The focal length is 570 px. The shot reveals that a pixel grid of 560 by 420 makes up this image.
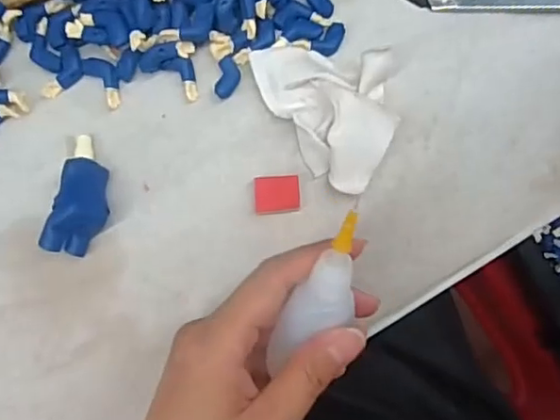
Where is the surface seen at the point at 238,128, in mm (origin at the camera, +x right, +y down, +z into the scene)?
(-21, -42, 291)

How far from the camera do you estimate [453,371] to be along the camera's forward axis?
1.214 feet

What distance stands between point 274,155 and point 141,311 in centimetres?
10.2

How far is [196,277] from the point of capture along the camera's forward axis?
0.285 metres

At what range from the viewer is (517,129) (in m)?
0.293

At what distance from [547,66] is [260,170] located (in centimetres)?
15.9

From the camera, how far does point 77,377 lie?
28.0 centimetres

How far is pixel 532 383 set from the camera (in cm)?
58.7

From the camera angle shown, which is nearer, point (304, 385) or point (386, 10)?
point (304, 385)

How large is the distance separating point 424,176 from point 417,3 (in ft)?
0.299

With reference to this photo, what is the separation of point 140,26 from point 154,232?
0.100 metres

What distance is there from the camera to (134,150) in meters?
0.288

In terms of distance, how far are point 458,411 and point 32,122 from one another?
301 millimetres

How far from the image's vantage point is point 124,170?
0.287 meters

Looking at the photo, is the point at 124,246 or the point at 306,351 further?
the point at 124,246

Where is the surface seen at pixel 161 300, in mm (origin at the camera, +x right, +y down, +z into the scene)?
(-59, 45, 284)

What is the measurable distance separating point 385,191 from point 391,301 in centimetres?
5.5

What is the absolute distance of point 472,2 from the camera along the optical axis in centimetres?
29.7

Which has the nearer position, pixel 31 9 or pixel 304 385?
pixel 304 385

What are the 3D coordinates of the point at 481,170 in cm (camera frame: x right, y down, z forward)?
(10.3, -2.0, 29.1)

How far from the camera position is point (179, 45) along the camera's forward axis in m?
0.283
